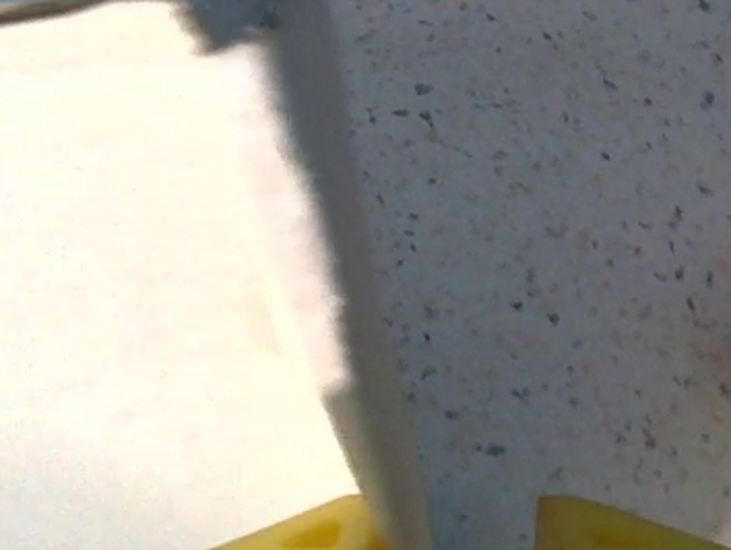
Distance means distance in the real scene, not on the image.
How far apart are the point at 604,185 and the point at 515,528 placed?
0.264 feet

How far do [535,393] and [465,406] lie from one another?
0.049 feet

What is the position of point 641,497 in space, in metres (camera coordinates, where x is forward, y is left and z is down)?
(0.153, -0.053, 0.043)

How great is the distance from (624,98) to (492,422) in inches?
3.50

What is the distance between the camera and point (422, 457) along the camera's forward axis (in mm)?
166

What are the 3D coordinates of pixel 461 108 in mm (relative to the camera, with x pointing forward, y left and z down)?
(204, -25, -43)

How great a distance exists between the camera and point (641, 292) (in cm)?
17.1

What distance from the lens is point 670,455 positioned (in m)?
0.155

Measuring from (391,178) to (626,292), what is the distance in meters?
0.063

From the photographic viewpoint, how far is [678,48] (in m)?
0.199

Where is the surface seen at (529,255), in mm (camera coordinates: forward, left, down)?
(181, -37, -5)

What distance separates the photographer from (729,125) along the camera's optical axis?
186 mm

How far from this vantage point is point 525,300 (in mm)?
176

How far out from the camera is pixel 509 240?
184mm

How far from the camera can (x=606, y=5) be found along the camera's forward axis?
0.210 meters

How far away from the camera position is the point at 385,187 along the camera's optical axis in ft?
0.649
